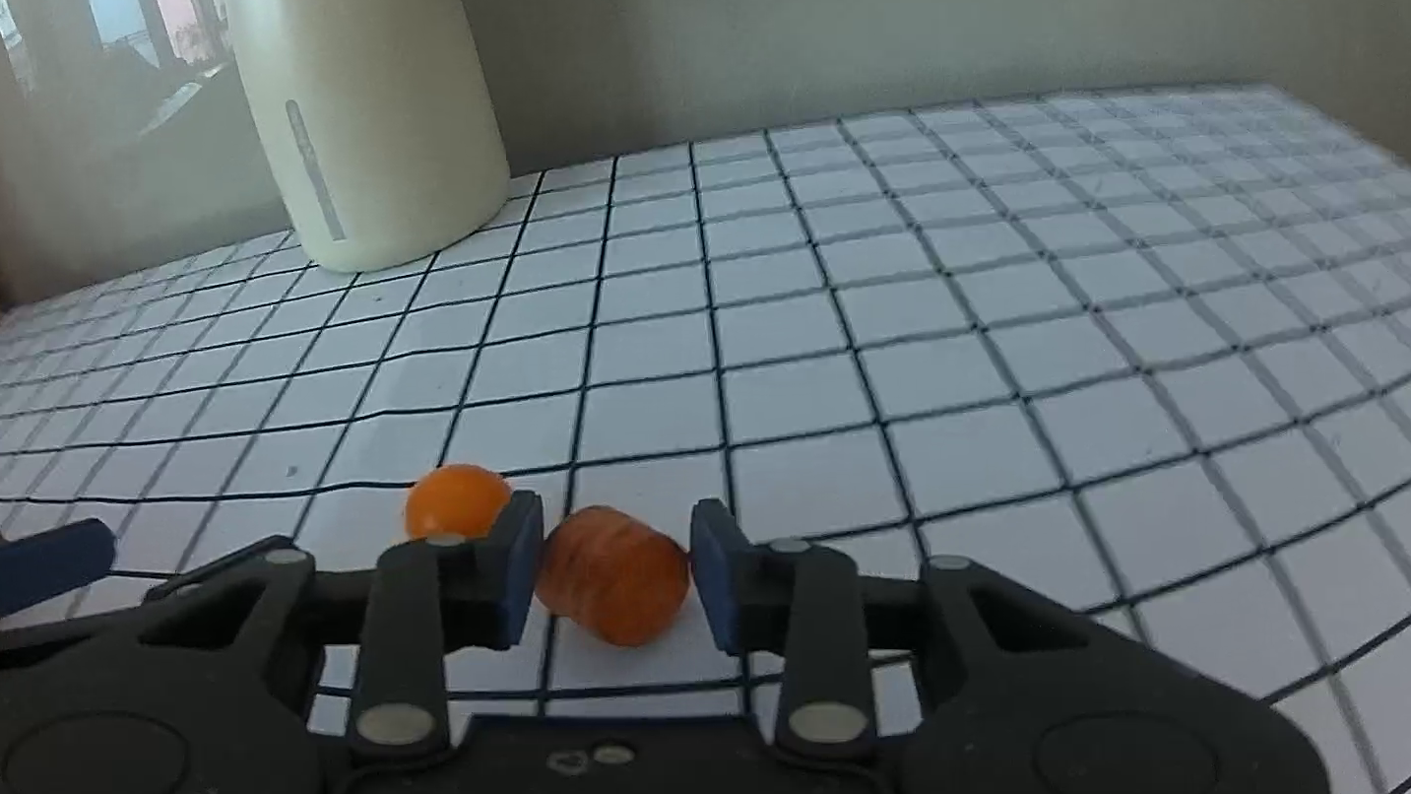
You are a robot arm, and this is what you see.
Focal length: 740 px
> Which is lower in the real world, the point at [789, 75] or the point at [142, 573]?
It's the point at [142, 573].
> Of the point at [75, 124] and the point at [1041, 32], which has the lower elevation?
The point at [1041, 32] is lower.
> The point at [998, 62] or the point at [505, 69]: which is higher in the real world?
It's the point at [505, 69].
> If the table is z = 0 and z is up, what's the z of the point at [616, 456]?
Its height is 0.0cm.
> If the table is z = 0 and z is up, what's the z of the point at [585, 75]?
It's 4.8cm up.
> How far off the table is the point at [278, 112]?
Its height is 9.9cm.
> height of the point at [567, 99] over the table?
It's 3.4cm up.
